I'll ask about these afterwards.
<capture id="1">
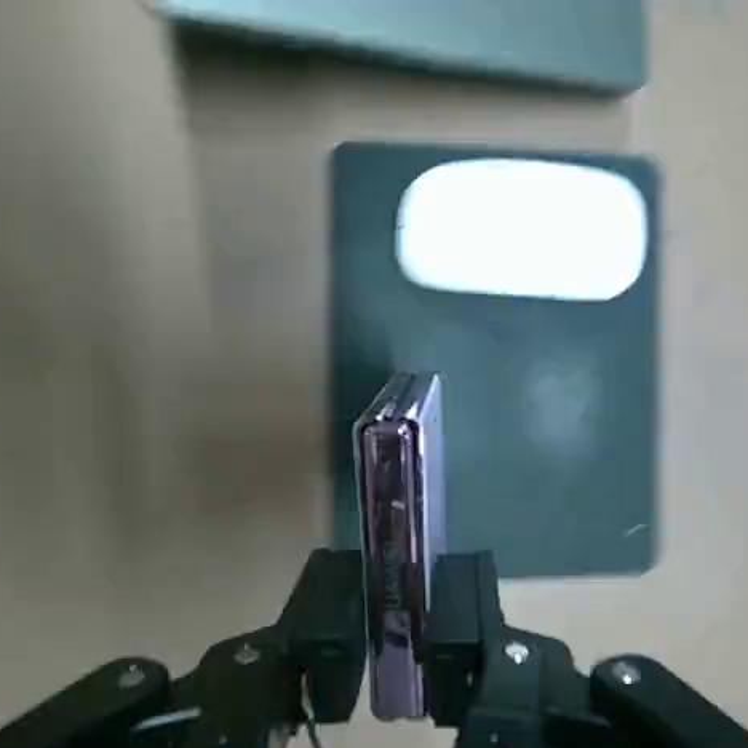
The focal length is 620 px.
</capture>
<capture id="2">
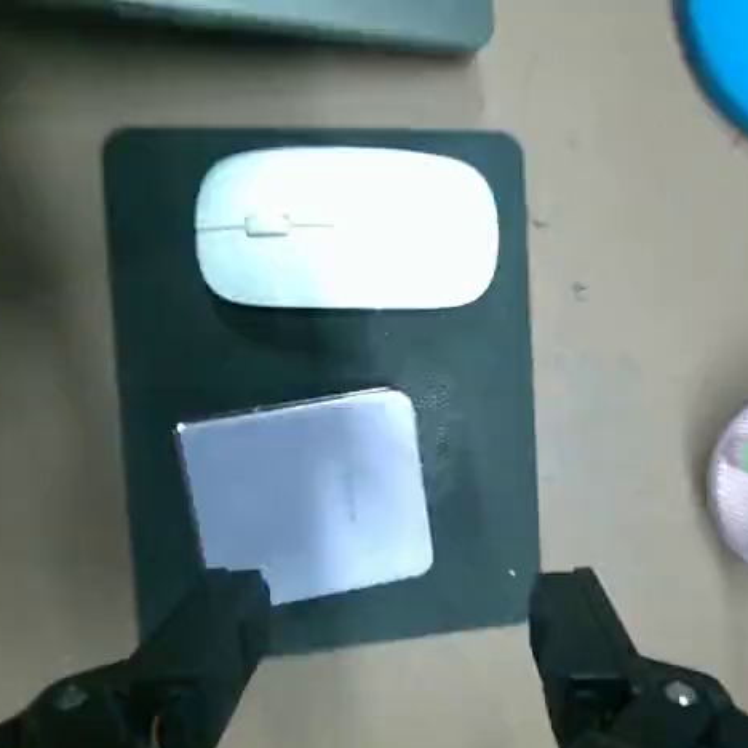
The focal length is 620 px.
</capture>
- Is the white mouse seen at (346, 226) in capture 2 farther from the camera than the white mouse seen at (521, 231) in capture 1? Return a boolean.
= False
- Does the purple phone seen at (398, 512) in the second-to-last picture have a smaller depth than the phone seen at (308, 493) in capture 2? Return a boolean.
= True
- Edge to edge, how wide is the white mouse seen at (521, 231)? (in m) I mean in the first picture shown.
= 0.062
